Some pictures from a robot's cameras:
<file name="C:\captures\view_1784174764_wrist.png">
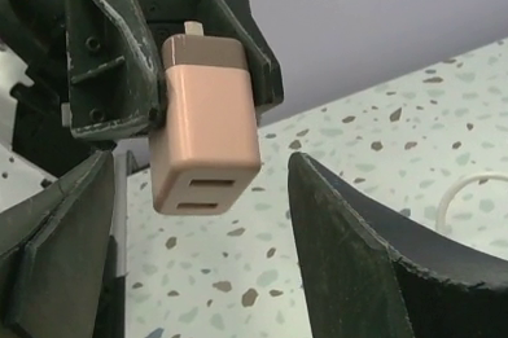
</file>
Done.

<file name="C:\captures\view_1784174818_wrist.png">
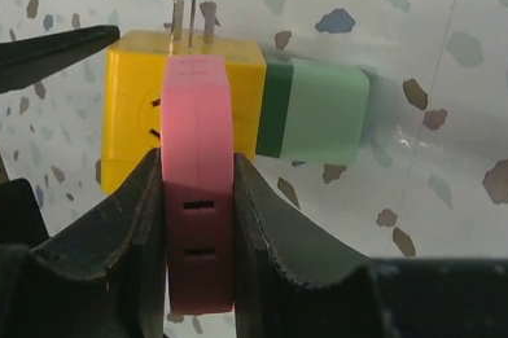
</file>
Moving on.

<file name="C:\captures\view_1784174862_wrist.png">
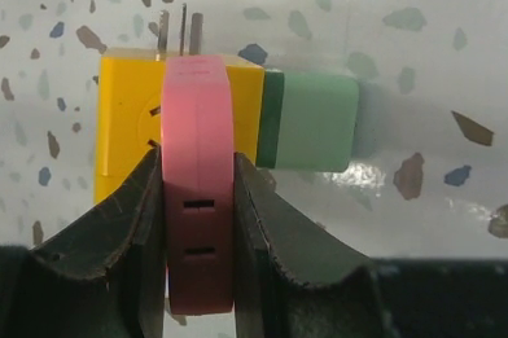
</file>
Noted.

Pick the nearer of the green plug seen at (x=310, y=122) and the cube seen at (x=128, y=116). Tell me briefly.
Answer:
The cube, I think.
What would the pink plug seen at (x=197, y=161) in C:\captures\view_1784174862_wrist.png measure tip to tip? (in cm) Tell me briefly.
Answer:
6.7 cm or so.
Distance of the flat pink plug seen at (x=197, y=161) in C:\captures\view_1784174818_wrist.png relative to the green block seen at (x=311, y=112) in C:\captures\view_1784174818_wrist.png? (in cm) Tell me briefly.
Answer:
Looks like 10.6 cm.
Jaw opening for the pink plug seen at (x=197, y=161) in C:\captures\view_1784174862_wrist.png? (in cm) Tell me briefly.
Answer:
Just about 1.6 cm.
